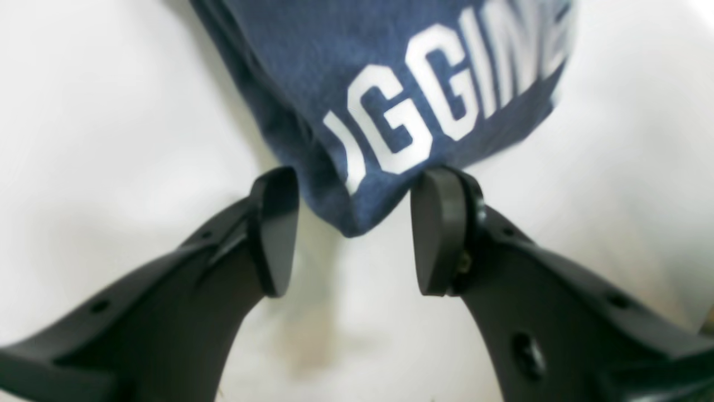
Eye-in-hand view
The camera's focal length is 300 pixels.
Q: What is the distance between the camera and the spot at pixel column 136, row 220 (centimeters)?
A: 18.7cm from the camera.
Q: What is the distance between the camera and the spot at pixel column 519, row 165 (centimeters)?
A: 18.6cm from the camera.
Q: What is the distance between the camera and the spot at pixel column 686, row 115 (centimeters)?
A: 18.3cm from the camera.
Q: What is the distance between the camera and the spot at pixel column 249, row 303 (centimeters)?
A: 9.1cm from the camera.
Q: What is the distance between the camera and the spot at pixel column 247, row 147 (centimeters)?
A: 18.3cm from the camera.
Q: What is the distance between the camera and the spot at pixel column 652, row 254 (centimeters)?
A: 18.3cm from the camera.
